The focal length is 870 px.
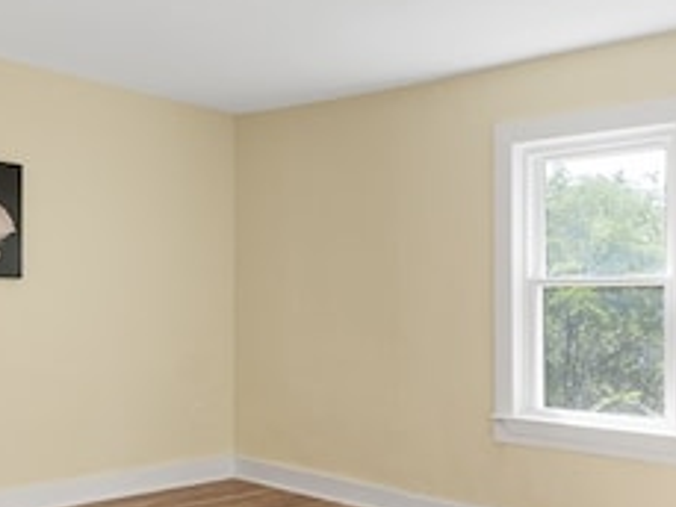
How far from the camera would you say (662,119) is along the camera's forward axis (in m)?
4.25

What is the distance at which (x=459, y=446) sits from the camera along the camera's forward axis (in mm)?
4928

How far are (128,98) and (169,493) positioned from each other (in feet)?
8.26

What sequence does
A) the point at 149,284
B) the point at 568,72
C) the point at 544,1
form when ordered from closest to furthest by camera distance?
the point at 544,1 → the point at 568,72 → the point at 149,284

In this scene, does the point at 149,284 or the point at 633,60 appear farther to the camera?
the point at 149,284

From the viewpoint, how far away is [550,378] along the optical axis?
4.73m

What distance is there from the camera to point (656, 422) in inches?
169

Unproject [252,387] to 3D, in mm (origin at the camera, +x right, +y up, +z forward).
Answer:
(-609, -927, 5996)

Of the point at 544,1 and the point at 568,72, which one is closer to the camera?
the point at 544,1

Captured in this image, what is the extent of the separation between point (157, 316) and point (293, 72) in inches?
72.1

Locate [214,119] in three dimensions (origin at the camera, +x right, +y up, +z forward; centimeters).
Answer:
(-88, 93, 601)

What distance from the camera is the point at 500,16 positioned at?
158 inches

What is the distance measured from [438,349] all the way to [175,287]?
71.2 inches

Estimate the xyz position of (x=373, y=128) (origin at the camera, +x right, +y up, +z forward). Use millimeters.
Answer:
(198, 768, 5392)

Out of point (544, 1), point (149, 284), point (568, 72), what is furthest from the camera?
point (149, 284)

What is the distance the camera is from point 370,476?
17.5 ft

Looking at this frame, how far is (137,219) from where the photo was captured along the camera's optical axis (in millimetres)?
5511

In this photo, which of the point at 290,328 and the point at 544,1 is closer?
the point at 544,1

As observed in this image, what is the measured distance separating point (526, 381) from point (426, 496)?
91 centimetres

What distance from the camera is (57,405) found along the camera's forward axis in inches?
197

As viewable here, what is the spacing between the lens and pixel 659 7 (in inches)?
154

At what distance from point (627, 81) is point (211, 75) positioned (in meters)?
2.26

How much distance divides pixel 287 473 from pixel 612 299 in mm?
2422
